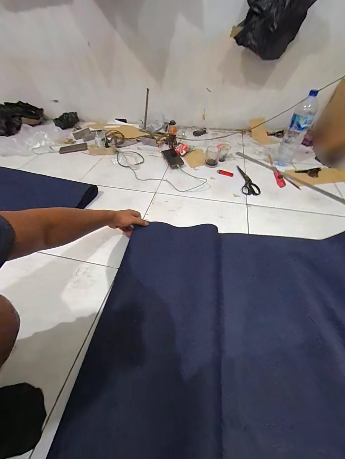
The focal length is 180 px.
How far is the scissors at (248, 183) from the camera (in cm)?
85.9
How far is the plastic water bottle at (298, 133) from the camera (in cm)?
85.6
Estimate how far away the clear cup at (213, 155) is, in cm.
94.4
